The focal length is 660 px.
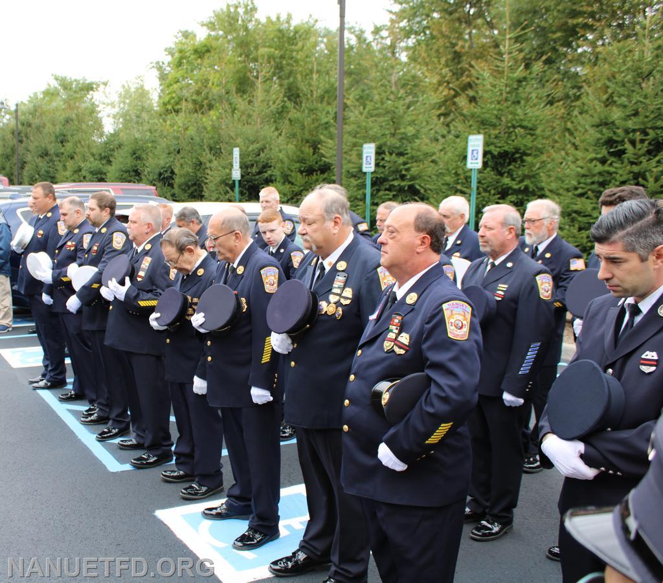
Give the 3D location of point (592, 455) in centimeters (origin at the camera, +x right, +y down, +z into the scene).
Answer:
(96, 61, 243)

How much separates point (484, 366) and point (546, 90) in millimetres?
10817

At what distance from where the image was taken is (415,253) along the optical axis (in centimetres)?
292

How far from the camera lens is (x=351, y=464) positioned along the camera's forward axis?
2986 millimetres

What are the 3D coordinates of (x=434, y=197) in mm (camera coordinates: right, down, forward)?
(2227, -2052, 14312)

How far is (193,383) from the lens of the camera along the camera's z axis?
4.92 meters

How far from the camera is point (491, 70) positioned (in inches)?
565

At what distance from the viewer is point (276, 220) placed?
706 centimetres

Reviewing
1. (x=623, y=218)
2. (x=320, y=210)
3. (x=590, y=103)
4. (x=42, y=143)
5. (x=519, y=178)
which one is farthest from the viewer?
(x=42, y=143)

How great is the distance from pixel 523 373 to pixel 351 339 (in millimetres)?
1293

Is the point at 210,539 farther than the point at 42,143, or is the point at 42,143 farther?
the point at 42,143

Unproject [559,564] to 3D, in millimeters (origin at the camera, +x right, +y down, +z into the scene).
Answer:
(1409, 1691, 4082)

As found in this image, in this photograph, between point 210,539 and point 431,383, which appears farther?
point 210,539

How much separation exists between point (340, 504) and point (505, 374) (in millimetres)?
1448

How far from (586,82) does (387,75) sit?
8.91 metres

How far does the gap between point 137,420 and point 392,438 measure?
4.09 metres

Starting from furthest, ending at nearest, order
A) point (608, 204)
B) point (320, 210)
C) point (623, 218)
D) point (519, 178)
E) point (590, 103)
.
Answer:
point (519, 178), point (590, 103), point (608, 204), point (320, 210), point (623, 218)

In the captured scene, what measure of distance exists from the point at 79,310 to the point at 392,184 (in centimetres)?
898

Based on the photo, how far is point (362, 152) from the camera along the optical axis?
1528 centimetres

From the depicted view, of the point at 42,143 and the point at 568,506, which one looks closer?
the point at 568,506

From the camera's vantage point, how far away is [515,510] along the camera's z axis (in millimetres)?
4867

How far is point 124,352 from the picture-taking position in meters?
6.07

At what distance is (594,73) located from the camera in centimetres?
1516
